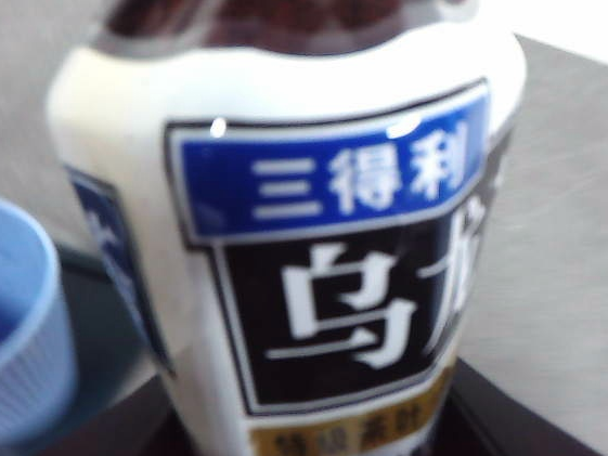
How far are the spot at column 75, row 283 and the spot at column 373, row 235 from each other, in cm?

29.1 cm.

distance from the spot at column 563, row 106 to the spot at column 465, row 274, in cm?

51.9 cm.

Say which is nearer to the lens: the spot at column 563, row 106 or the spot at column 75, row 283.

The spot at column 75, row 283.

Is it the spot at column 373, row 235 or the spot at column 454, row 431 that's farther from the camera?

The spot at column 454, row 431.

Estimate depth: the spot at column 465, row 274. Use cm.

6.5 cm.

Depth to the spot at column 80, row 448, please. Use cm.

7.3 cm.

